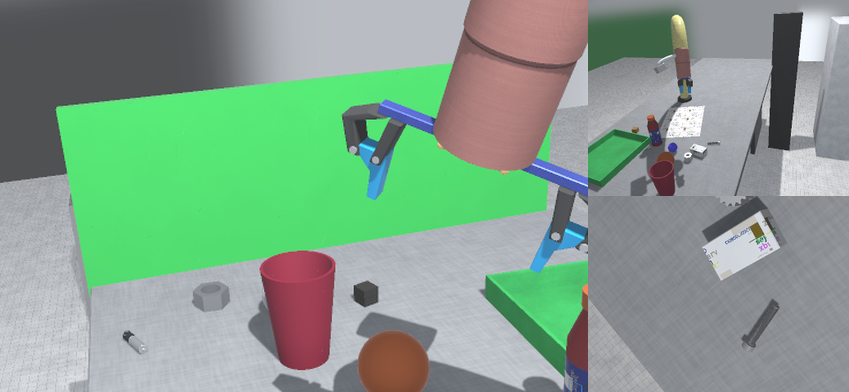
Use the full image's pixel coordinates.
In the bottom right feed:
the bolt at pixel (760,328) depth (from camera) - 14.5 inches
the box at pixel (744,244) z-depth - 13.1 inches
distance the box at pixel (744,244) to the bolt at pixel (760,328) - 3.3 inches
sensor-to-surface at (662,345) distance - 16.9 inches
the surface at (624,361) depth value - 66.4 inches
